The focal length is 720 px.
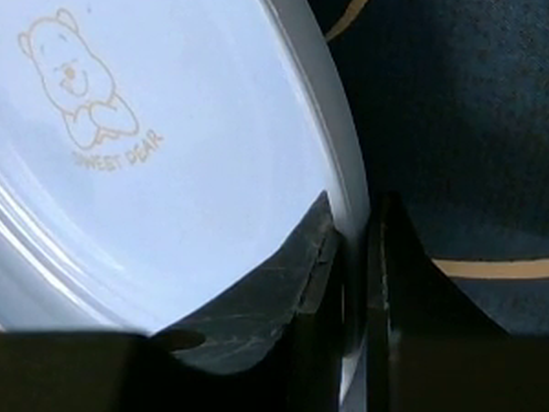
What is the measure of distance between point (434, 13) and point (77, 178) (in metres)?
0.129

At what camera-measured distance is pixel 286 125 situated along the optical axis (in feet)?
0.492

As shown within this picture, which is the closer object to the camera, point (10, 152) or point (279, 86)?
point (279, 86)

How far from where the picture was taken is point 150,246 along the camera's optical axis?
217mm

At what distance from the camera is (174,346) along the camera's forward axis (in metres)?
0.076

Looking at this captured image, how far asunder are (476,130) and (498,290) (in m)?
0.040

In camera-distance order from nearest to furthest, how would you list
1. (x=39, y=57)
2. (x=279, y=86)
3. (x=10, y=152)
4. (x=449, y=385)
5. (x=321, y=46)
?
(x=449, y=385)
(x=321, y=46)
(x=279, y=86)
(x=39, y=57)
(x=10, y=152)

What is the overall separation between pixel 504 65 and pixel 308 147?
0.149 ft

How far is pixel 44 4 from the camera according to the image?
0.582 feet

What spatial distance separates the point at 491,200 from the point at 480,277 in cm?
2.2

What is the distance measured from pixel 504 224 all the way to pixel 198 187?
0.078 m

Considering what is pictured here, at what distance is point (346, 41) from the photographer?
0.453 ft

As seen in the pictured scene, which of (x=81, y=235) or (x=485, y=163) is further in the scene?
(x=81, y=235)

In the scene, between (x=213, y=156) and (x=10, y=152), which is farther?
(x=10, y=152)

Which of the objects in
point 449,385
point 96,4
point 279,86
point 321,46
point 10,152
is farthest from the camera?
point 10,152

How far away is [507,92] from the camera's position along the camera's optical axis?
12.4cm

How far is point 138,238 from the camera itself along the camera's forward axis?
0.218 m

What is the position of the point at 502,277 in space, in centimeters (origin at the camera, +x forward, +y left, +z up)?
(15.2, -4.9, -1.5)

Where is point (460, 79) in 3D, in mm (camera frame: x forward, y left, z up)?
(128, -34, 23)

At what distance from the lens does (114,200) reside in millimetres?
214

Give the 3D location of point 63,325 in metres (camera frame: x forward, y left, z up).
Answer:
(0.251, 0.067, -0.037)

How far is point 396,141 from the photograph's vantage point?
0.146 metres

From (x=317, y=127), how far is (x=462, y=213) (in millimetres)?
44
